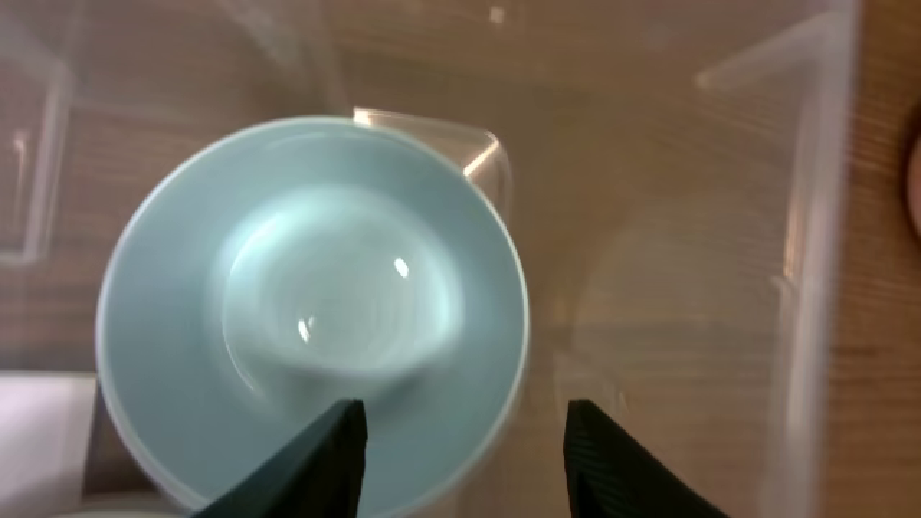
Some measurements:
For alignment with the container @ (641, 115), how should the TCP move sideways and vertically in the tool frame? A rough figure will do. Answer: right 3 in, then up 2 in
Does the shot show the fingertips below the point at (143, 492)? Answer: no
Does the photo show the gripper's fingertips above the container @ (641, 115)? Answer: no
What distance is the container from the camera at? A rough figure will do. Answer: about 9 in
